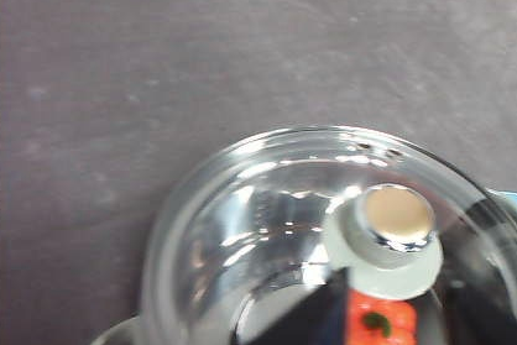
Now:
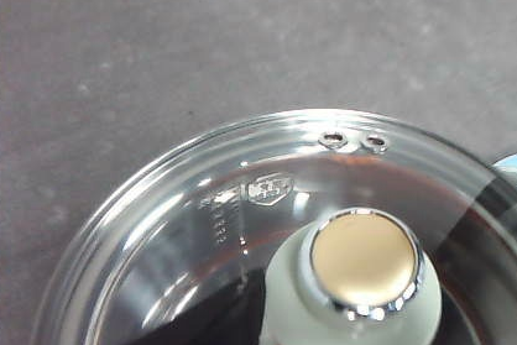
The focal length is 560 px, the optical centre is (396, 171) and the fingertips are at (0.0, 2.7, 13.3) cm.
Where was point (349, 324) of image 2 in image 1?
[382, 257]
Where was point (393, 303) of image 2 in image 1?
[413, 244]
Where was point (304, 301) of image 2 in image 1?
[350, 242]
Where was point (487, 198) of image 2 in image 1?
[475, 213]
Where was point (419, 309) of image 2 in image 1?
[425, 260]
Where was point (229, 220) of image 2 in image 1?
[268, 206]
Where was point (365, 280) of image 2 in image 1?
[396, 228]
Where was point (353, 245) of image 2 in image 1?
[392, 206]
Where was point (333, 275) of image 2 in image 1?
[378, 221]
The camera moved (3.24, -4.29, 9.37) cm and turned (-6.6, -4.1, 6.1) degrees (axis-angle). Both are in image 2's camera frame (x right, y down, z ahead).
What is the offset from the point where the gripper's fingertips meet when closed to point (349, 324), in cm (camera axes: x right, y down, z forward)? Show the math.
Same point in image 1: (382, 257)
Lens distortion: small
Corrected for the turn = (382, 257) rotated by (6.6, 4.1, -6.1) degrees = (428, 191)
Shift in y = 191 - 324 = -133 px
Pixels from centre = 191 - 171 = 20 px
Depth = (focal length * move down - pixels from centre * move ahead) / shift = (560 * (-4.29) - 20 * 9.37) / (-133) = (-2402.4 - 187.4) / (-133) = -2589.8 / (-133) = 19.5 cm
Right of the camera = (x - centre x) * depth / focal length = (349 - 396) * 19.5 / 560 = -1.6 cm
Down from the camera = (y - centre y) * depth / focal length = (324 - 171) * 19.5 / 560 = 5.3 cm
Offset = (right, down, depth) - fingertips = (-1.6, 5.3, 19.5) - (0.0, 2.7, 13.3) = (-1.6, 2.6, 6.2) cm
If I closed now, would that point be between the fingertips? no
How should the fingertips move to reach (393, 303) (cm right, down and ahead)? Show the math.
Same point in image 1: (413, 244)
Lens distortion: small
Corrected for the turn = (413, 244) rotated by (6.6, 4.1, -6.1) degrees = (457, 175)
Shift in y = 175 - 303 = -128 px
Pixels from centre = 175 - 171 = 4 px
Depth = (focal length * move down - pixels from centre * move ahead) / shift = (560 * (-4.29) - 4 * 9.37) / (-128) = (-2402.4 - 37.48) / (-128) = -2439.88 / (-128) = 19.1 cm
Right of the camera = (x - centre x) * depth / focal length = (393 - 396) * 19.1 / 560 = -0.1 cm
Down from the camera = (y - centre y) * depth / focal length = (303 - 171) * 19.1 / 560 = 4.5 cm
Offset = (right, down, depth) - fingertips = (-0.1, 4.5, 19.1) - (0.0, 2.7, 13.3) = (-0.1, 1.8, 5.8) cm
If I closed now, would that point be between the fingertips? no
